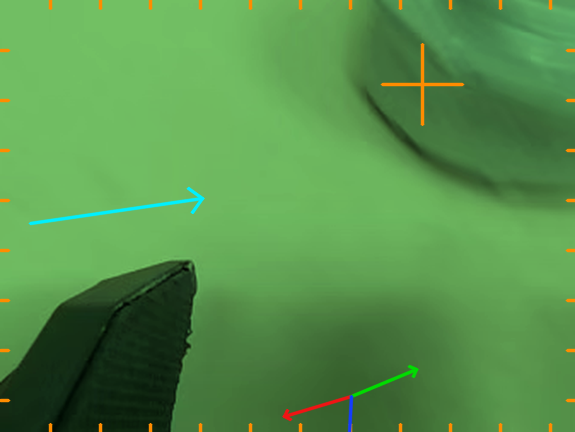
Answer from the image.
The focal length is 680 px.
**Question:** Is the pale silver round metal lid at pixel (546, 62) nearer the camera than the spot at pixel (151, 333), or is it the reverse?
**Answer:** The spot at pixel (151, 333).

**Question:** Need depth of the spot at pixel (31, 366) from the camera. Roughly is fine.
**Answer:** 7 centimetres.

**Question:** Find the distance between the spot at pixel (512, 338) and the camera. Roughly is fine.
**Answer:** 12 centimetres.

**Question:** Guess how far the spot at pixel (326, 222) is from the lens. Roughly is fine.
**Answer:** 14 centimetres.

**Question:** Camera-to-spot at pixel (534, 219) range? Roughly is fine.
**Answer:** 14 centimetres.

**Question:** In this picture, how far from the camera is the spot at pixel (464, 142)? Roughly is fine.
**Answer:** 14 centimetres.

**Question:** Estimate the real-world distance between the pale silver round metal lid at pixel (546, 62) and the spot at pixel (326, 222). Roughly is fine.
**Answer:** 5 centimetres.

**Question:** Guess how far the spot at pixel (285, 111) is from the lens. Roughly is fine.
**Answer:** 16 centimetres.

